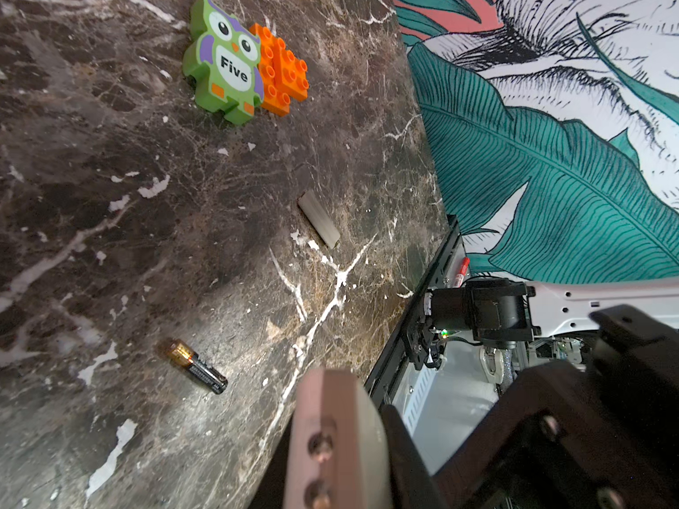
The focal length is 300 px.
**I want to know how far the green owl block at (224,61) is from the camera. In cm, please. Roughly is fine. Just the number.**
21

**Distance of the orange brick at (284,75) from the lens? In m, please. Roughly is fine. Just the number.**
0.26

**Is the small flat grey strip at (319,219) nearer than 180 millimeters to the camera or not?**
no

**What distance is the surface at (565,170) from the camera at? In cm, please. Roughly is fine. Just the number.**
57

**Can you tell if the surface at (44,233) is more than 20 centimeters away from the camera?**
no

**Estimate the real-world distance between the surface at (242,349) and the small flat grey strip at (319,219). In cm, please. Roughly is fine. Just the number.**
13

